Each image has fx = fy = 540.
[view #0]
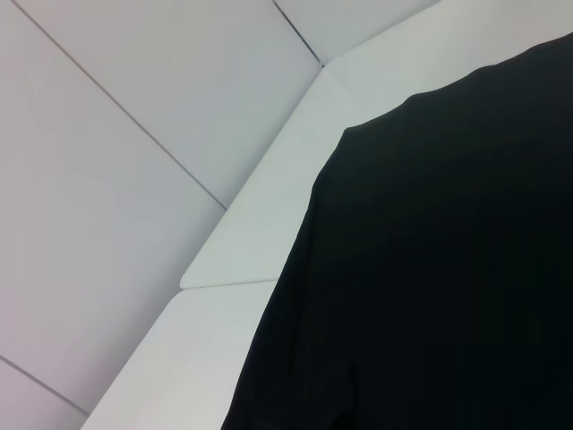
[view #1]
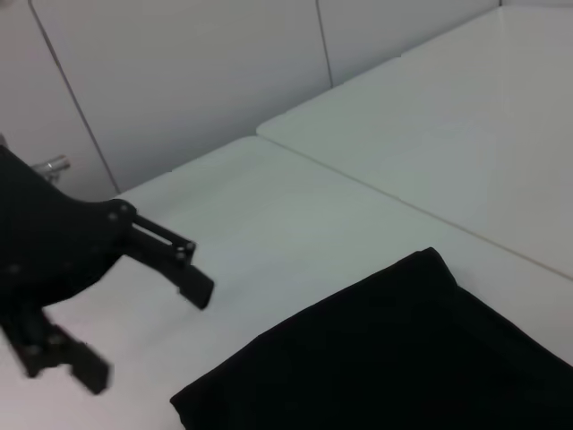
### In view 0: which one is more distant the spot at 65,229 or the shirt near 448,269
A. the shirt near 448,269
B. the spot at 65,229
B

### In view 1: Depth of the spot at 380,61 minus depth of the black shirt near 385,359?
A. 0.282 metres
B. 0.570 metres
B

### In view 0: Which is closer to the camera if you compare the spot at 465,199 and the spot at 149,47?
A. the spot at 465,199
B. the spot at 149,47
A

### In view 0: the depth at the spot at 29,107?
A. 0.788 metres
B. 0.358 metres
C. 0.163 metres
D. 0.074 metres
A

